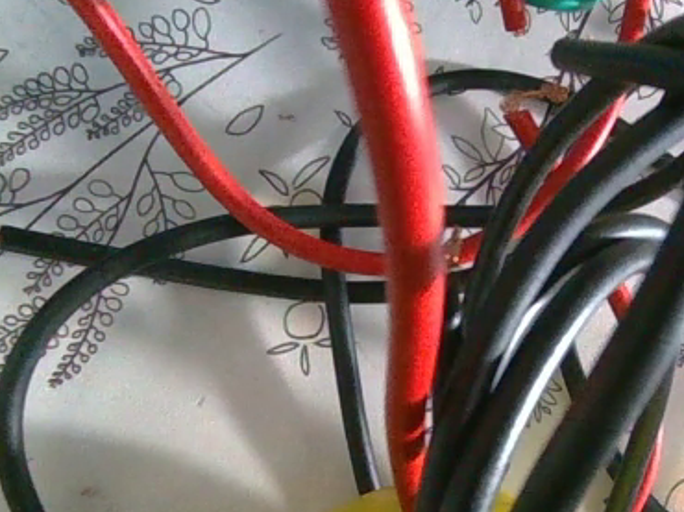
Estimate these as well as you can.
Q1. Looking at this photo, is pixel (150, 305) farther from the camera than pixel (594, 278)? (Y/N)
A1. Y

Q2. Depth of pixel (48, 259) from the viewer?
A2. 10.2 cm.

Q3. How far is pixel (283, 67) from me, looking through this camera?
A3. 11.1 cm, roughly.

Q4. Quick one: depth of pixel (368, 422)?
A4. 10.1 cm or so.

